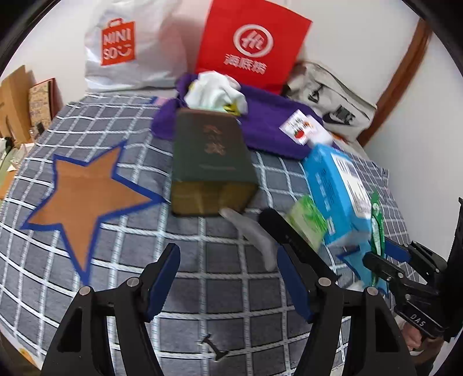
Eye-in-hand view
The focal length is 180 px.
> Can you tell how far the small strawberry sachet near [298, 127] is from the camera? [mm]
Looks like 322 millimetres.
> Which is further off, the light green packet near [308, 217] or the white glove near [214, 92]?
The white glove is further away.
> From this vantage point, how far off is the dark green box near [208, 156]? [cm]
15.5 centimetres.
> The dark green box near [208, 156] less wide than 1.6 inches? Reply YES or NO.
NO
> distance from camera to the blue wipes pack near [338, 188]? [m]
That's 0.204 metres.
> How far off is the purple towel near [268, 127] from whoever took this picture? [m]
Maybe 0.329 metres.
